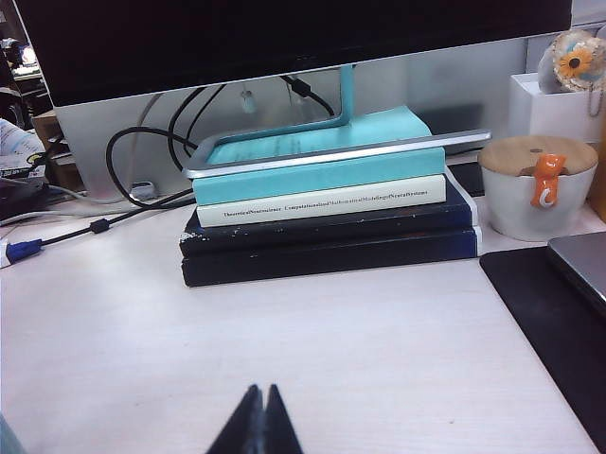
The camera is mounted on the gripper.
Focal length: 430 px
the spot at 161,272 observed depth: 18.5 inches.
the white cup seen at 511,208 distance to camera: 16.3 inches.
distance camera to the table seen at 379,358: 12.4 inches.
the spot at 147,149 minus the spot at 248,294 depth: 9.2 inches.
